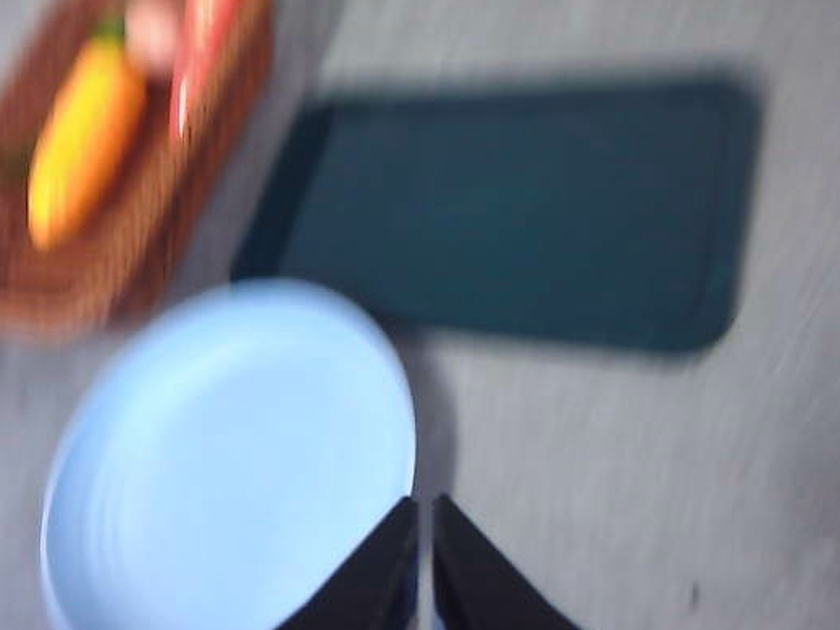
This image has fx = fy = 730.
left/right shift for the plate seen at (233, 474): 94 mm to the left
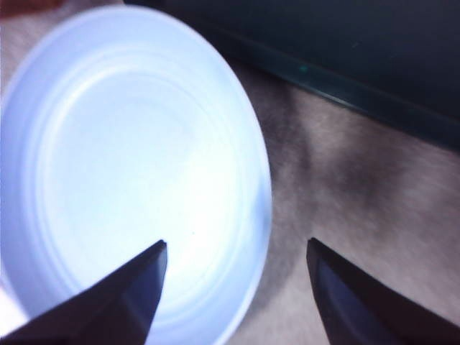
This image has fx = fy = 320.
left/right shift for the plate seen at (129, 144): 64 mm to the left
